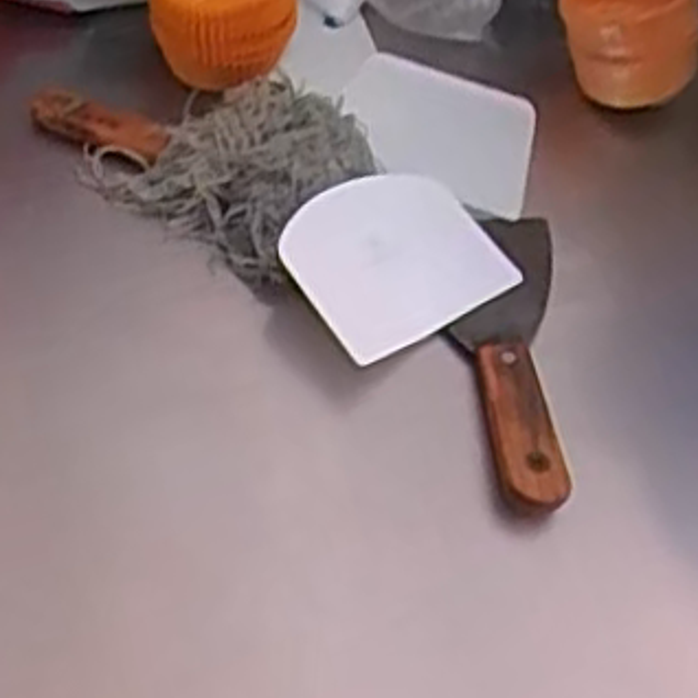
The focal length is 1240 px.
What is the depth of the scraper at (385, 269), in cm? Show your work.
Opposite edges: (337, 185), (444, 330)
Real size ≈ 9.7 cm
Apparent size = √((444 − 337)² + (330 − 185)²) = 180 px
Depth = focal length × real size ÷ apparent size = 1240 × 9.7 ÷ 180 = 66.8 cm
